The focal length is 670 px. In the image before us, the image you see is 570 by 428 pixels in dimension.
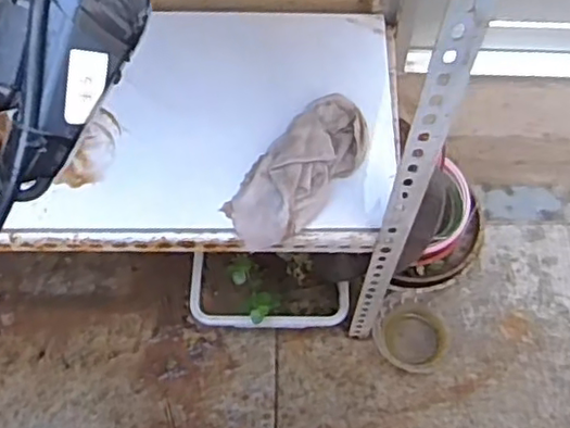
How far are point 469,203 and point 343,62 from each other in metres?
0.34

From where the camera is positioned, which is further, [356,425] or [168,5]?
[356,425]

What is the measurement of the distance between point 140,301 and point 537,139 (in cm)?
67.9

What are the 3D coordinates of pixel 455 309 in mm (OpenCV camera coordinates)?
(267, 149, 1042)

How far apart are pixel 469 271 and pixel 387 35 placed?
433 millimetres

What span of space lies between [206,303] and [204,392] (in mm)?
132

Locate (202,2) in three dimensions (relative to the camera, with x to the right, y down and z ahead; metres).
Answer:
(-0.105, -0.268, 0.858)

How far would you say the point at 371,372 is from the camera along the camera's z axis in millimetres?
989

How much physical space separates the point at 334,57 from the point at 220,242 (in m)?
0.26

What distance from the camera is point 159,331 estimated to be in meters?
1.02

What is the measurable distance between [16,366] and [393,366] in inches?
21.67

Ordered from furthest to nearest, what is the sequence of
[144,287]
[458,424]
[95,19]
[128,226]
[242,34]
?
[144,287] > [458,424] > [242,34] > [128,226] > [95,19]

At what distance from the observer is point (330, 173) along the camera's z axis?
71.4 centimetres

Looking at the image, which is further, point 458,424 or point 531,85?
point 531,85

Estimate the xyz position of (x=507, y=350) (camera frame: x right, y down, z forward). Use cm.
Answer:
(33.7, 20.7, 100.5)

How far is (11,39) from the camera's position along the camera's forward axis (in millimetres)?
210

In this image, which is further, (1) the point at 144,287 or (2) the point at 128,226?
(1) the point at 144,287

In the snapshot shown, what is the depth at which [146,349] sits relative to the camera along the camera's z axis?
100.4 centimetres

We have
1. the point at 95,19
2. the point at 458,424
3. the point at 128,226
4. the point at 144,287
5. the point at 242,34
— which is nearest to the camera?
the point at 95,19

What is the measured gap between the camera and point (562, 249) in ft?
3.49

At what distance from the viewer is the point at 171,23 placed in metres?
0.81

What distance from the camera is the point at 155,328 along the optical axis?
1021mm

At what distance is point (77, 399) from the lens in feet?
3.18
